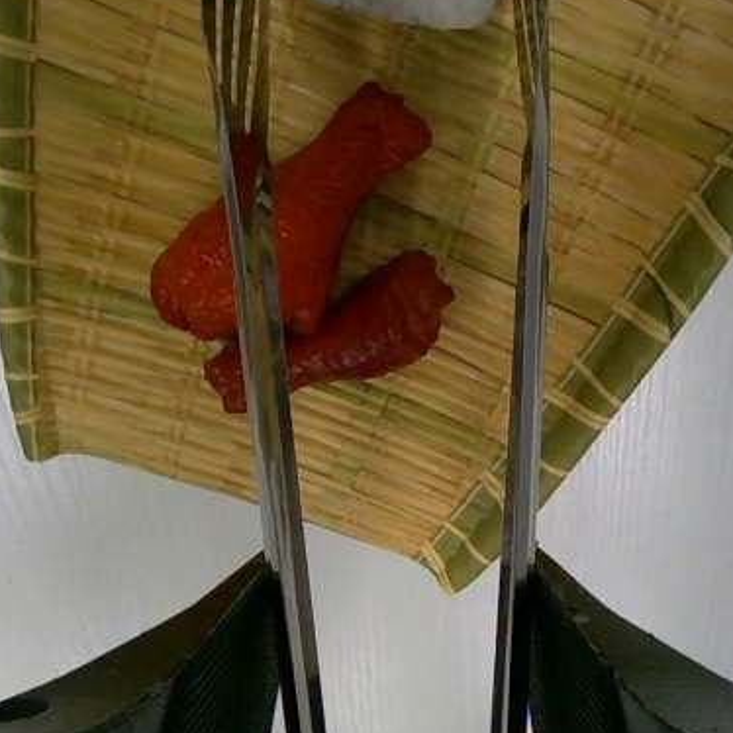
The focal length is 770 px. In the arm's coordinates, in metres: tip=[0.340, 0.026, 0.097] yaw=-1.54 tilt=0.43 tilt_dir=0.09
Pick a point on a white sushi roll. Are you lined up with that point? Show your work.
White sushi roll: at (451, 10)
Spot straight below the gripper: (409, 430)
Gap right in the image: about 0.009 m
Gap up in the image: about 0.096 m
Image right, in the arm's axes = (cos(yaw), sin(yaw)) = (cos(-1.54), sin(-1.54)) = (0.031, -1.000)
Image up, in the arm's axes = (-sin(yaw), cos(yaw)) = (1.000, 0.031)
Move = gap right * image right + gap up * image up = 0.009 * (0.031, -1.000) + 0.096 * (1.000, 0.031) = (0.096, -0.006) m
Target = tip + move = (0.340, 0.026) + (0.096, -0.006) = (0.436, 0.020) m
Distance to move = sqrt(0.096^2 + (-0.006)^2) = 0.096 m
Lined up (within 0.02 m)? 0.096 >= 0.02, so no
